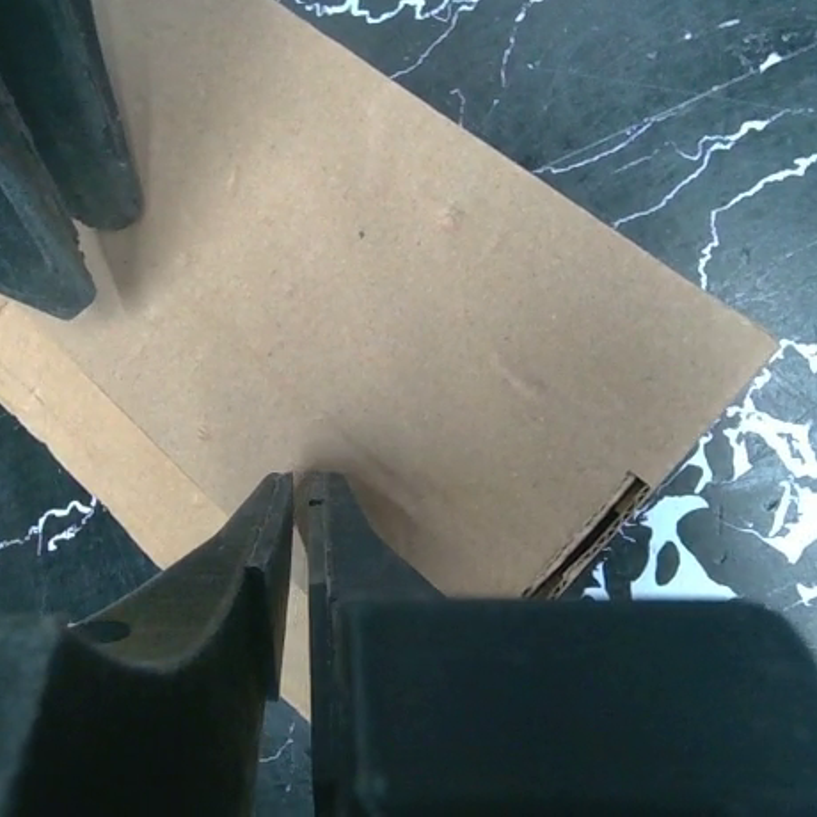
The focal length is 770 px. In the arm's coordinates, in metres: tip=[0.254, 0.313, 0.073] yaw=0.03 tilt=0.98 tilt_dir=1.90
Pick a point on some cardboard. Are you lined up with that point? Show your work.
Cardboard: pixel (377, 318)
Going straight down, the gripper lands at: (390, 474)
Offset right in the picture: about 0.016 m
Offset up in the picture: about 0.034 m
Picture right, in the arm's axes = (cos(yaw), sin(yaw)) = (cos(0.03), sin(0.03)) = (1.000, 0.030)
Picture up, in the arm's axes = (-sin(yaw), cos(yaw)) = (-0.030, 1.000)
Move = offset right * picture right + offset up * picture up = 0.016 * (1.000, 0.030) + 0.034 * (-0.030, 1.000) = (0.015, 0.034) m
Target = tip + move = (0.254, 0.313) + (0.015, 0.034) = (0.269, 0.347) m
Length of the move = sqrt(0.015^2 + 0.034^2) = 0.037 m
Lined up (within 0.02 m)? 0.037 >= 0.02, so no
